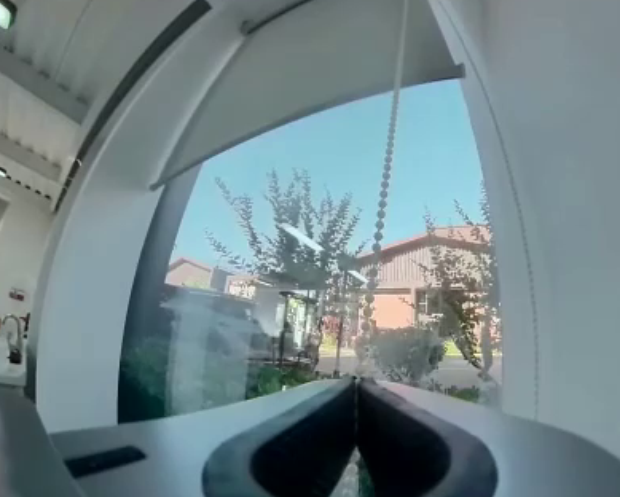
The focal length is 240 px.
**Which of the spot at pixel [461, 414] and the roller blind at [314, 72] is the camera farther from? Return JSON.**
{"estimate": "roller blind at [314, 72]"}

